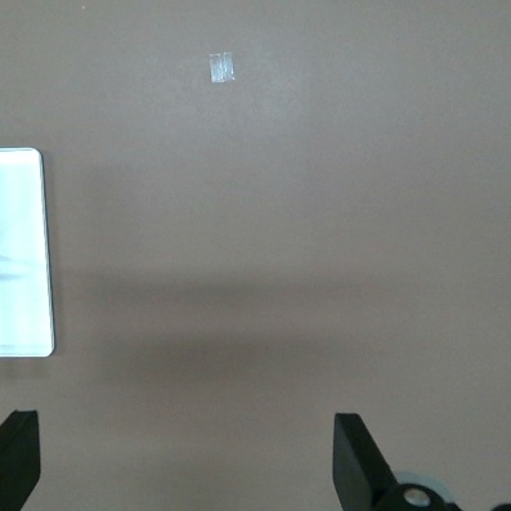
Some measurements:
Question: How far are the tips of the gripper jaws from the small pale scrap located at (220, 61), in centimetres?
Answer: That's about 44.6 centimetres.

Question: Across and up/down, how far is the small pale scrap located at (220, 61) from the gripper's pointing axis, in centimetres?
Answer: It's 1.0 centimetres to the right and 21.4 centimetres up.

